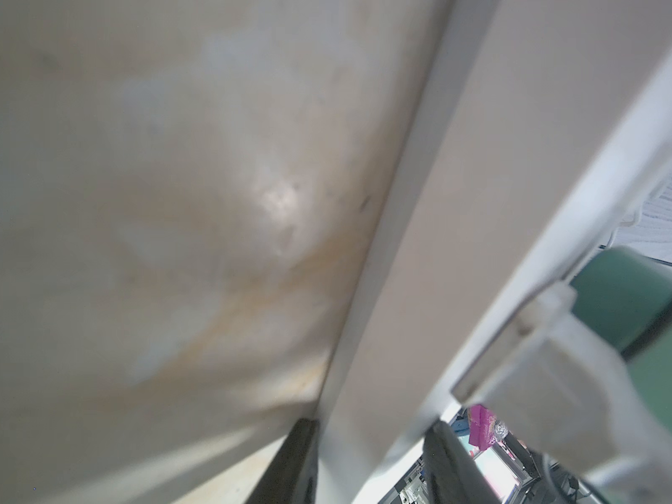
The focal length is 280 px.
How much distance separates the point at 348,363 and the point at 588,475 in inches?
2.11

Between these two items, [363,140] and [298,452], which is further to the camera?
[298,452]

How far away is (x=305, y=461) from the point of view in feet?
0.235

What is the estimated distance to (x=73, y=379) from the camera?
0.043m

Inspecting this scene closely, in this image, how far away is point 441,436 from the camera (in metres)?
0.075

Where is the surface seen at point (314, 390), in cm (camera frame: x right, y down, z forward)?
(-0.6, 3.9, 8.5)

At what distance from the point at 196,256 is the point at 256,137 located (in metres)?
0.018

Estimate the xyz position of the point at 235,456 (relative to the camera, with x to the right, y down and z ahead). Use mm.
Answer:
(-28, 54, 81)

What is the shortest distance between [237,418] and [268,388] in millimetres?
10

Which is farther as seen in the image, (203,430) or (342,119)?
(203,430)

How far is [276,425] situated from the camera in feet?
0.275

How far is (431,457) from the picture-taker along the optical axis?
0.244ft

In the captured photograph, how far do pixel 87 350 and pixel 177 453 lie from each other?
0.126 feet

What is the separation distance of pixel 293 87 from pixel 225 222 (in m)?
0.020

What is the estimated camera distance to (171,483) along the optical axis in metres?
0.072

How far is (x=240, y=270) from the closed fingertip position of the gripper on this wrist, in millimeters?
71

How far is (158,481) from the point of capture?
0.224 feet

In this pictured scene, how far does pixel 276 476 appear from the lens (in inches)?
2.56

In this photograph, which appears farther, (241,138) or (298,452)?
(298,452)

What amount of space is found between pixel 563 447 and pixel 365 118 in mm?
70

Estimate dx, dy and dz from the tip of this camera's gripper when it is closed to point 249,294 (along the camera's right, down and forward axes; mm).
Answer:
(-22, -45, -43)

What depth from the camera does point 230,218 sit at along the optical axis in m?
0.042

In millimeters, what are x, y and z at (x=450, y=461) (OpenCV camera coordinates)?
(28, 48, 67)
